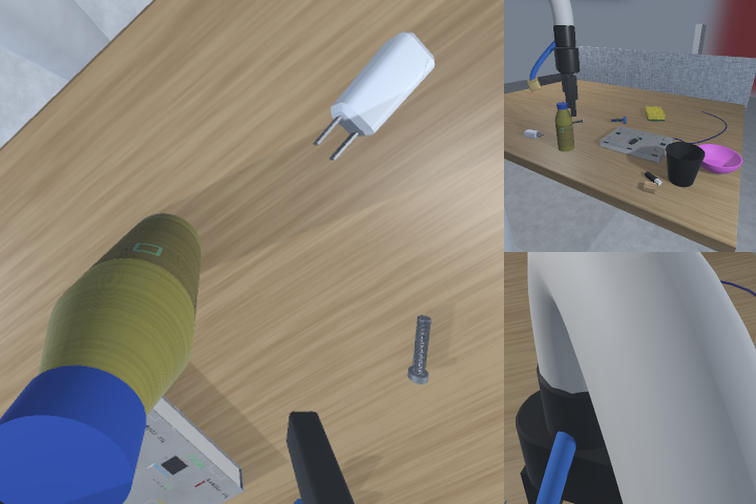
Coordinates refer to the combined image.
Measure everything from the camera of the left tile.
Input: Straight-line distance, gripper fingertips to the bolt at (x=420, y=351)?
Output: 19.2 centimeters
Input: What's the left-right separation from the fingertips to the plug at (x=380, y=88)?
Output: right 9.3 centimeters
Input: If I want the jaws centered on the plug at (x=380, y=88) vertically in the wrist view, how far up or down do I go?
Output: up 11.6 centimeters
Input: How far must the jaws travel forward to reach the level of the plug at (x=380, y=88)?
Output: 8.6 centimeters
